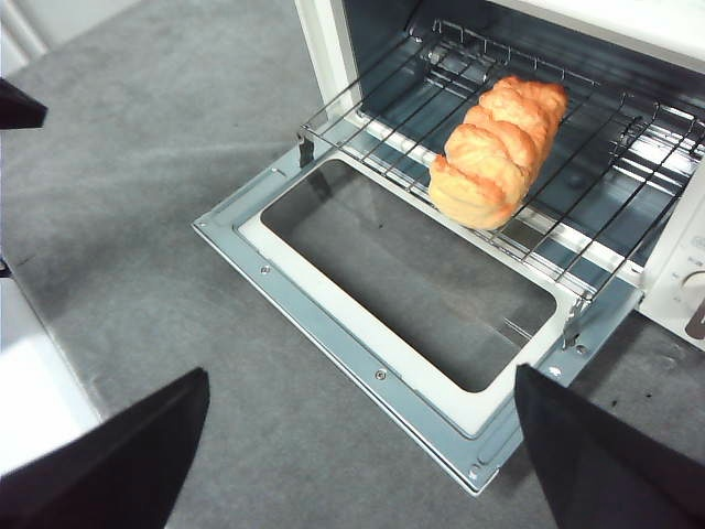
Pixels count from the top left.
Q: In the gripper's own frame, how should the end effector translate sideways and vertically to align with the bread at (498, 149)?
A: Right by 7.8 cm, up by 2.9 cm.
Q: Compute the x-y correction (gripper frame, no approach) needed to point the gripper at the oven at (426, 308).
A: Right by 5.0 cm, down by 9.7 cm.
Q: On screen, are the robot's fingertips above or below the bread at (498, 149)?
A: Below.
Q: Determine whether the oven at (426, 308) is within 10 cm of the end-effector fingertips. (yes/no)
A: No.
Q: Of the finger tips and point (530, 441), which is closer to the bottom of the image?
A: Point (530, 441).
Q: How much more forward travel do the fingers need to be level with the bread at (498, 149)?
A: About 18.7 cm.
